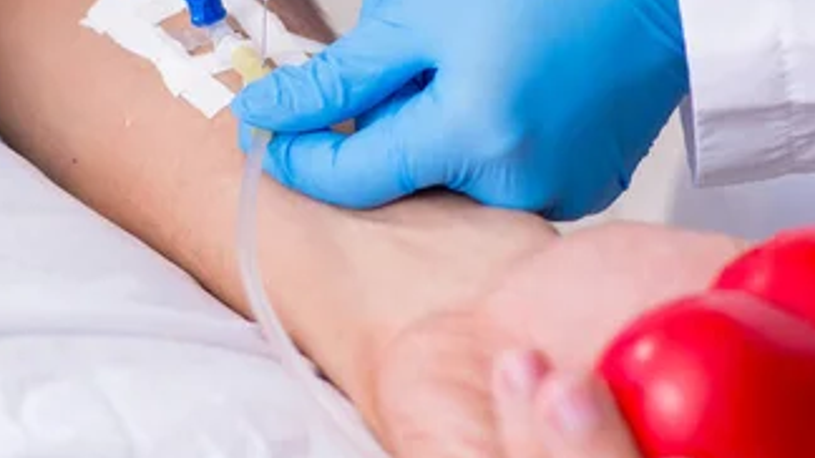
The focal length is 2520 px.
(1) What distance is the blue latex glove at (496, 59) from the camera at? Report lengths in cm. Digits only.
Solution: 75.2
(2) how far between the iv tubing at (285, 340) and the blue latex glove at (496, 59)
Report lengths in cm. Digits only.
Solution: 11.6
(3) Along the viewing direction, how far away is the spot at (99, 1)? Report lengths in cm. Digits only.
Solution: 82.2
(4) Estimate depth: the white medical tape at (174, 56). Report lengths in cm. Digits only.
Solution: 79.9
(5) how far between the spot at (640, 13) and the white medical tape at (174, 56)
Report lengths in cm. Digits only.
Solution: 14.6
